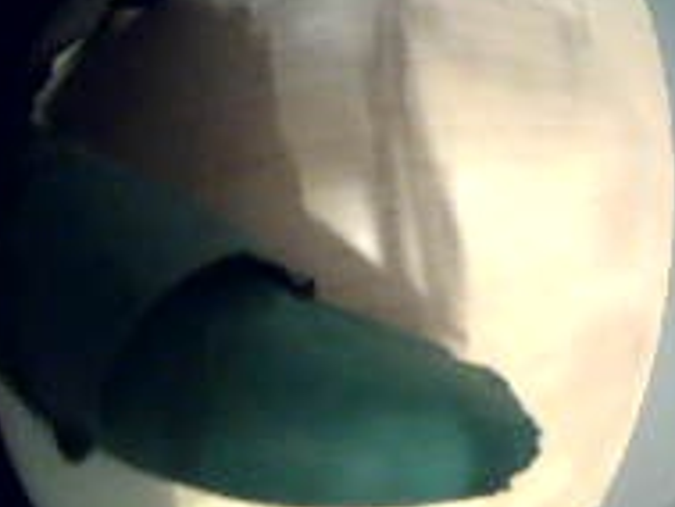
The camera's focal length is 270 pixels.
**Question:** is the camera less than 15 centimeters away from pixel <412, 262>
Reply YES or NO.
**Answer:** YES

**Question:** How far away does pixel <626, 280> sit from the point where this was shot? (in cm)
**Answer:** 6.4 centimeters

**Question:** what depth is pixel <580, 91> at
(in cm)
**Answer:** 5.5 centimeters

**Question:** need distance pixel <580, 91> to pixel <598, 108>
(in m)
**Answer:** 0.010 meters

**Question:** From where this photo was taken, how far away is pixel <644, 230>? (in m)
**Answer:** 0.061 meters

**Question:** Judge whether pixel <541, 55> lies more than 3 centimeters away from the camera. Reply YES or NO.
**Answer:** YES

